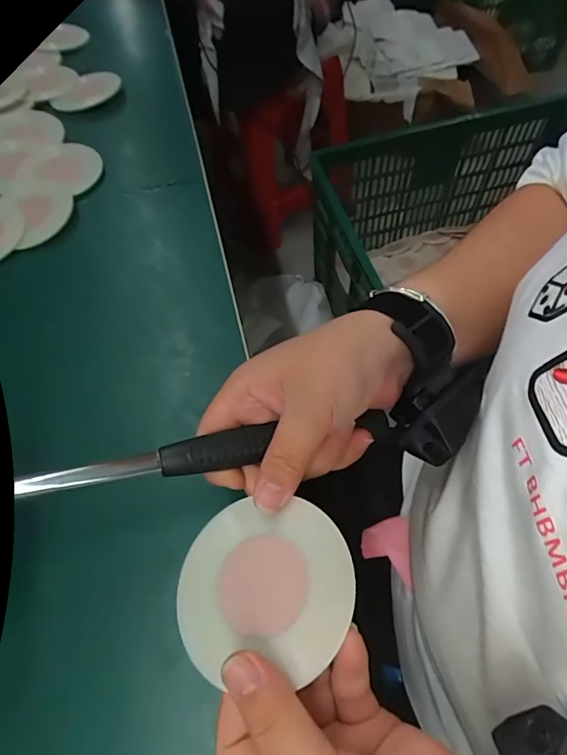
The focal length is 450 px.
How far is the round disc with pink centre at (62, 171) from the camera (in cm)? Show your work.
Edge pixels: (35, 153), (100, 179)
Real size ≈ 7.4 cm
Size in pixels = √((100 - 35)² + (179 - 153)²) = 70 px
Depth = focal length · real size / size in pixels = 450 · 7.4 / 70 = 47.6 cm
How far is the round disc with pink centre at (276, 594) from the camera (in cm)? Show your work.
Edge pixels: (295, 497), (295, 689)
Real size ≈ 9.2 cm
Size in pixels = 689 - 497 = 192 px
Depth = focal length · real size / size in pixels = 450 · 9.2 / 192 = 21.6 cm
